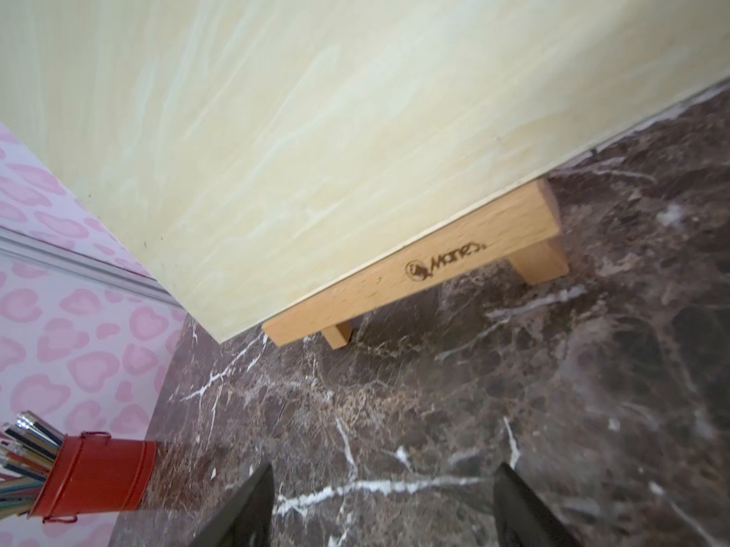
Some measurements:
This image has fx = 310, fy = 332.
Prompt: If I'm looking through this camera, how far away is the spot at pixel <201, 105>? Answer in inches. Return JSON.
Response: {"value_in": 6.3}

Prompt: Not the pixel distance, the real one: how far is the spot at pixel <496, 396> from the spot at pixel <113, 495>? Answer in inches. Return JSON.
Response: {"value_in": 22.8}

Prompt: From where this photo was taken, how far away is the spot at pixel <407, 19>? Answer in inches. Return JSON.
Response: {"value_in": 4.1}

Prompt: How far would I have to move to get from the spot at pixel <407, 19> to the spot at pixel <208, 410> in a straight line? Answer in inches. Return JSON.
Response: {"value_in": 17.5}

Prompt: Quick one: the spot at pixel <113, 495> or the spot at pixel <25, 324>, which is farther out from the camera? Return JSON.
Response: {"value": "spot at pixel <25, 324>"}

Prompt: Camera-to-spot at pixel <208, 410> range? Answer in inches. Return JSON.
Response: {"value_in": 16.0}

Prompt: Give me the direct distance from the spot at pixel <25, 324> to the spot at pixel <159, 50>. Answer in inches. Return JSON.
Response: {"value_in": 27.9}

